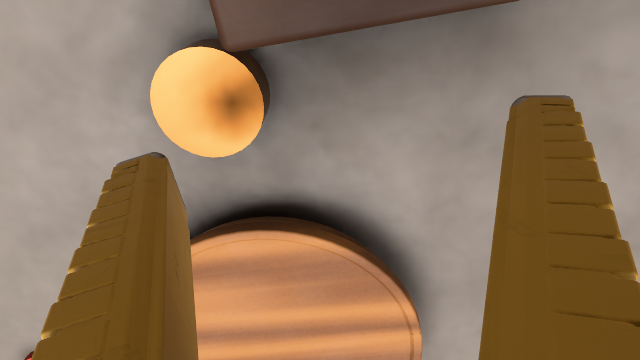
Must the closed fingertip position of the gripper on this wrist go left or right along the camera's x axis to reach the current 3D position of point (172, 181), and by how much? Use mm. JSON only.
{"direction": "left", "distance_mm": 59}

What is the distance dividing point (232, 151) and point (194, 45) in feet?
0.17

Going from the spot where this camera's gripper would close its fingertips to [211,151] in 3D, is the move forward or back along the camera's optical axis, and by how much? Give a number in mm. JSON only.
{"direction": "forward", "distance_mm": 56}

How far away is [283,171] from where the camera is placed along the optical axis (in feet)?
0.82

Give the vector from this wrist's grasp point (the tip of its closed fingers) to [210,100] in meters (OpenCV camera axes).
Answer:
(-0.057, -0.030, 0.044)

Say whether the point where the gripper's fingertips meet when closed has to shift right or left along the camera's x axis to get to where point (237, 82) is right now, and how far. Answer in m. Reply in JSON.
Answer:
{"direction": "left", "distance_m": 0.044}

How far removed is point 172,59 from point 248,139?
0.05 metres

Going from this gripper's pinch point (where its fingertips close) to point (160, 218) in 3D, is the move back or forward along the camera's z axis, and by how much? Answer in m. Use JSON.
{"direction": "back", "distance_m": 0.045}

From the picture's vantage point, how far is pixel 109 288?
9.4 centimetres

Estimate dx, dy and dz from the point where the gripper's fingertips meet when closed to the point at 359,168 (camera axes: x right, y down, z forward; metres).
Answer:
(0.016, 0.001, 0.078)

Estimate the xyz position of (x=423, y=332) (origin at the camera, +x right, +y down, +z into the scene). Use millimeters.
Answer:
(69, 101, 299)

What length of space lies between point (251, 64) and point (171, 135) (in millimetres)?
53

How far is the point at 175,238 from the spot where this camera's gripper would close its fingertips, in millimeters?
66

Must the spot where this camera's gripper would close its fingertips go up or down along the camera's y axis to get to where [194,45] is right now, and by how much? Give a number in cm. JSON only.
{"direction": "up", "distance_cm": 5.3}

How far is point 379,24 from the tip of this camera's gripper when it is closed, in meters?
0.06

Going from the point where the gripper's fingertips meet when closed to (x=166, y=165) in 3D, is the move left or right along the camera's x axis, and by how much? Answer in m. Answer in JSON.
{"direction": "left", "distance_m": 0.060}

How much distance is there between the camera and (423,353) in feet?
1.01

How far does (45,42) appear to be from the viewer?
22.3cm

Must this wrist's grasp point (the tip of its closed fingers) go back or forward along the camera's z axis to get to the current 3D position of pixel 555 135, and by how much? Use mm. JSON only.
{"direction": "back", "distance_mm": 49}

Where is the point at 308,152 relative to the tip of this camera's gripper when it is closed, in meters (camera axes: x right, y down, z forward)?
(-0.012, -0.007, 0.075)
